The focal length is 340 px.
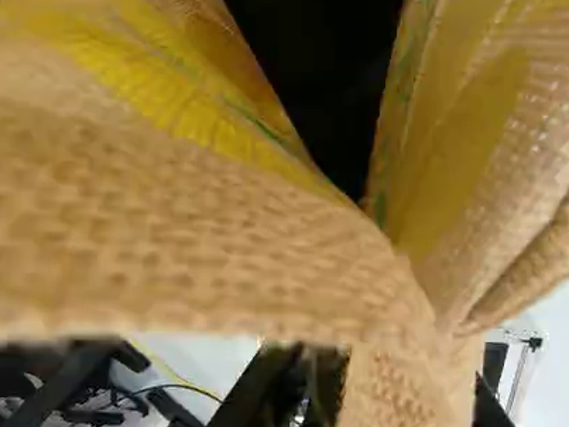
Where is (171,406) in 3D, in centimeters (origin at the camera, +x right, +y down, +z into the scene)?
(-48.6, 86.5, 169.7)

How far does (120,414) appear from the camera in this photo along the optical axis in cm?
182.1

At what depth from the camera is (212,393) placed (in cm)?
163.6

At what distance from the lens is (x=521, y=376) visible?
1.970 feet

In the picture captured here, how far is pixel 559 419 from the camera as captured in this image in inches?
44.70

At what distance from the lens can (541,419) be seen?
3.804 feet

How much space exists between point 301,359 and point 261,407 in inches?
0.94

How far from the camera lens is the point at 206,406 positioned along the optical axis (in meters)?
1.662

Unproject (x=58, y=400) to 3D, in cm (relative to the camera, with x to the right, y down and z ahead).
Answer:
(-74.1, 62.8, 134.1)

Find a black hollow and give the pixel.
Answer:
(318, 0)

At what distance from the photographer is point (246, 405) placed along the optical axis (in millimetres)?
109

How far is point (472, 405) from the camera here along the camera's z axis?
0.094 m
